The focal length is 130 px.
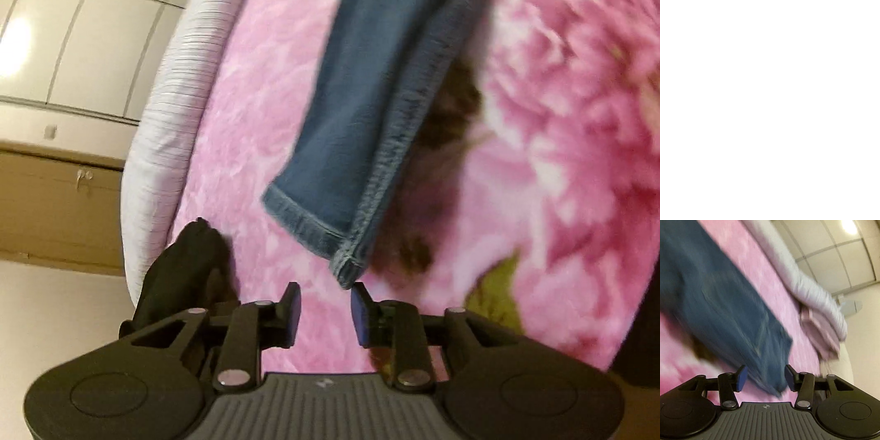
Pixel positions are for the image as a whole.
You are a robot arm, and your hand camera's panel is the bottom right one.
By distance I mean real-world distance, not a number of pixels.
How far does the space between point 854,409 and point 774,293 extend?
575 mm

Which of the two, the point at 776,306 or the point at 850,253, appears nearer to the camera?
the point at 776,306

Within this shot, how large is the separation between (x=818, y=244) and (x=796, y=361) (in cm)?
198.2

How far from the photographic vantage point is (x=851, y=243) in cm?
138.5

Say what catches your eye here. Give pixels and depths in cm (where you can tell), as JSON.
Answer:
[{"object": "jeans", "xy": [707, 291]}, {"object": "bright ceiling light", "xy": [849, 226]}, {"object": "grey-white sheet", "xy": [814, 287], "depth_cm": 84.4}, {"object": "pink blanket", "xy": [763, 270], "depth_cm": 55.9}]

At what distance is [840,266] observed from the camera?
168.3 cm

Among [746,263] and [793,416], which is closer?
[793,416]

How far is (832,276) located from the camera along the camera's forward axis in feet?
5.978

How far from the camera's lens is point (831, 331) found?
2.918ft

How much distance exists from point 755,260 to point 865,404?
0.598m

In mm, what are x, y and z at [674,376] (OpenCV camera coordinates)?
(-109, 51, 108)

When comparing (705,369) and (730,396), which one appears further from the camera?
(705,369)

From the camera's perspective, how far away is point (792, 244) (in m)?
1.723

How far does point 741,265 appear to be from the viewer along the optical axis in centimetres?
38.6

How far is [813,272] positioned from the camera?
6.205 feet

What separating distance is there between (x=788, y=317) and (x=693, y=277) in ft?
1.784

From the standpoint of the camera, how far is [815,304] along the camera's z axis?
0.834 metres

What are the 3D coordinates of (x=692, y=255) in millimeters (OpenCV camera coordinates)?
(-121, -121, 148)
